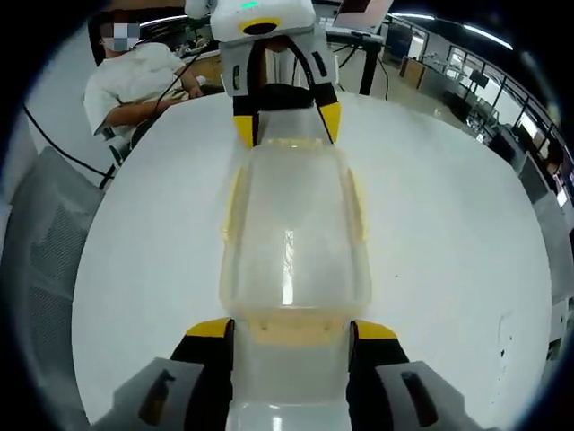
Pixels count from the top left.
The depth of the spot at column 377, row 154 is 20.9 centimetres.
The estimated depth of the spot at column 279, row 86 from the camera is 24.6 centimetres.
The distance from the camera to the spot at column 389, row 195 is 17.8 centimetres.
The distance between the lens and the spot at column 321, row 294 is 13.3 centimetres.
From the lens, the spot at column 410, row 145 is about 22.7 centimetres away.
